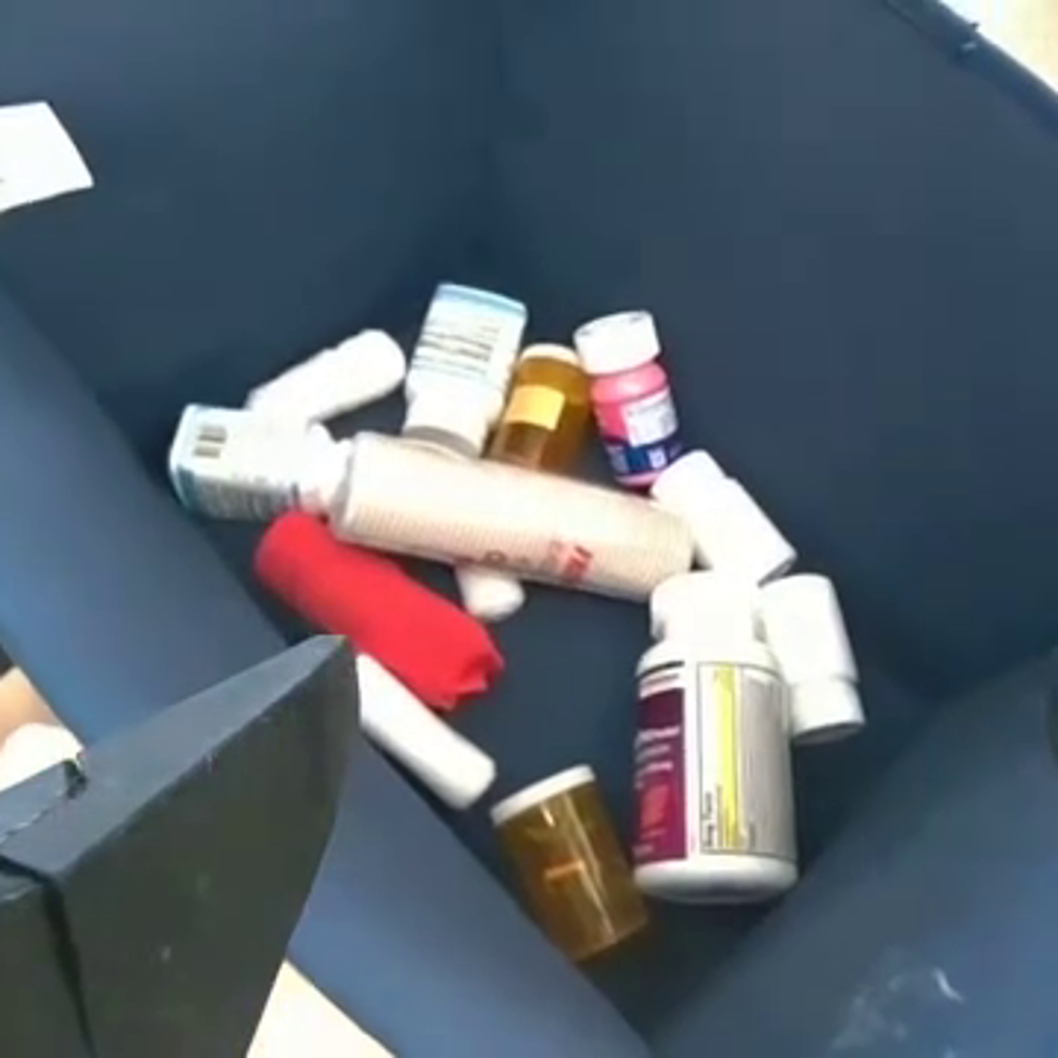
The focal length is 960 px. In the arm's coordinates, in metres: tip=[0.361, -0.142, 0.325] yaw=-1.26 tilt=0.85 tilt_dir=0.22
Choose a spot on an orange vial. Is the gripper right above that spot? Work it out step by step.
Orange vial: at (577, 856)
Spot straight below the gripper: (587, 930)
Offset right in the image: about -0.005 m
Offset up in the image: about 0.028 m
Image right, in the arm's axes = (cos(yaw), sin(yaw)) = (cos(-1.26), sin(-1.26)) = (0.306, -0.952)
Image up, in the arm's axes = (-sin(yaw), cos(yaw)) = (0.952, 0.306)
Move = offset right * image right + offset up * image up = -0.005 * (0.306, -0.952) + 0.028 * (0.952, 0.306) = (0.025, 0.013) m
New position = tip + move = (0.361, -0.142) + (0.025, 0.013) = (0.386, -0.129) m
Distance to move = sqrt(0.025^2 + 0.013^2) = 0.028 m
Lined up (within 0.02 m)? 0.028 >= 0.02, so no
